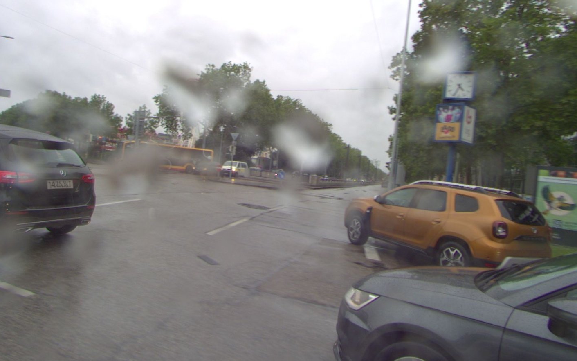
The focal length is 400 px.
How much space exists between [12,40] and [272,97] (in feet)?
118

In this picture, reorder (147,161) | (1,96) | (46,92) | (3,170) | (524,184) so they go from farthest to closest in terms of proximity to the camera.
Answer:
(524,184) → (46,92) → (147,161) → (1,96) → (3,170)

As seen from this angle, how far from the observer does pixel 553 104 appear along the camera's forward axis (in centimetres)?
2204

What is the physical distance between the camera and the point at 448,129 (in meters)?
14.6

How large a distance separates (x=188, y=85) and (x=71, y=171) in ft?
179

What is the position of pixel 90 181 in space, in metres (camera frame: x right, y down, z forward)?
(-2.63, 0.02, 5.17)

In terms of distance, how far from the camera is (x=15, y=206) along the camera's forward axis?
4332 millimetres

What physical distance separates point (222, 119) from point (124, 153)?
29.8 meters

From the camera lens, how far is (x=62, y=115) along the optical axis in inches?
2159

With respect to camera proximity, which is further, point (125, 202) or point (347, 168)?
point (347, 168)

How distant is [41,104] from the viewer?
2352 inches

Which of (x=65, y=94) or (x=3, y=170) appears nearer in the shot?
(x=3, y=170)

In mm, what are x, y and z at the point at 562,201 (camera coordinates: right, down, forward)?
(8445, 614, 13279)

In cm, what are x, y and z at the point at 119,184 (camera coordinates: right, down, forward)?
(-629, 15, 1454)

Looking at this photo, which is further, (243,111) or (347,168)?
(347,168)

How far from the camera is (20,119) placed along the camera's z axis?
70075mm

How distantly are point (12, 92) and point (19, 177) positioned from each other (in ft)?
113

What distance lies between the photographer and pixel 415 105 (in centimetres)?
2620

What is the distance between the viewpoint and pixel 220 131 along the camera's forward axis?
67.4 meters

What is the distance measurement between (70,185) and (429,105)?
21855 mm

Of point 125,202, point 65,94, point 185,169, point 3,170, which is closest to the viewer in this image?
point 3,170

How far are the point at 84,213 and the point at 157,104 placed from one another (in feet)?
197

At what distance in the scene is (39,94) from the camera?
6237cm
